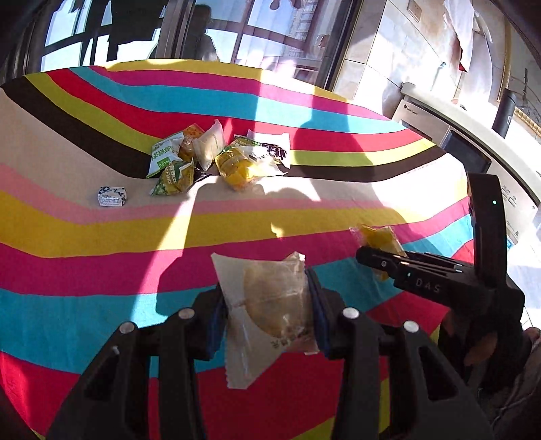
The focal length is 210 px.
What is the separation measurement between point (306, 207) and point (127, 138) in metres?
0.276

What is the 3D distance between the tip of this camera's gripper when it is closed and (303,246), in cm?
9.6

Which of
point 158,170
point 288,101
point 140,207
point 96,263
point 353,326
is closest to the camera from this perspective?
point 353,326

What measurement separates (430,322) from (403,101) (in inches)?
27.36

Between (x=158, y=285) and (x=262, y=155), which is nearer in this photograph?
(x=158, y=285)

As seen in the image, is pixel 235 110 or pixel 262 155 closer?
pixel 262 155

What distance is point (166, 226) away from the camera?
191mm

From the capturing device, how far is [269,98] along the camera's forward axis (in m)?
0.398

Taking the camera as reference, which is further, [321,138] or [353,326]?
[321,138]

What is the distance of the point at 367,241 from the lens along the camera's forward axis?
0.198 m

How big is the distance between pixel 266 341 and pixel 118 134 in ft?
1.001

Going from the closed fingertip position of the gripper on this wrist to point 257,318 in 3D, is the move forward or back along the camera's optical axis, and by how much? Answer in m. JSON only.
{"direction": "back", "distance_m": 0.053}

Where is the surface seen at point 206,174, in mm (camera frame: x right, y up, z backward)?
(-90, 68, -279)

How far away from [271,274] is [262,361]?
0.133 feet

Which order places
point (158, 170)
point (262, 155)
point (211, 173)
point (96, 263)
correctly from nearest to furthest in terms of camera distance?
point (96, 263)
point (158, 170)
point (211, 173)
point (262, 155)

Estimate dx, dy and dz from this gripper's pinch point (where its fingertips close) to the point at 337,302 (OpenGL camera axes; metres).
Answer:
(0.031, -0.002, 0.044)

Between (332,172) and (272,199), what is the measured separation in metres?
0.189

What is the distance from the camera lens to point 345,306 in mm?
83

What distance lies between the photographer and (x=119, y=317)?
11.1cm

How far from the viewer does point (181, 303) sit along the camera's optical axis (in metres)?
0.138

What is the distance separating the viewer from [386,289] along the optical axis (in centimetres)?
19.7

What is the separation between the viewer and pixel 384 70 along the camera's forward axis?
479 mm

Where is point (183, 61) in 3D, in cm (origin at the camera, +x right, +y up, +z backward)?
(-17.9, 33.3, -30.5)

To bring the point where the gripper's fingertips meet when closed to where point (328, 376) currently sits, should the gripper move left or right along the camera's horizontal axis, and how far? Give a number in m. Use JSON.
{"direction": "right", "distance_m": 0.044}

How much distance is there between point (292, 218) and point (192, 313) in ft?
0.635

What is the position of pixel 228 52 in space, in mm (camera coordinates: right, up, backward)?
(-145, 591, -535)

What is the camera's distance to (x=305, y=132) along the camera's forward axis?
16.98 inches
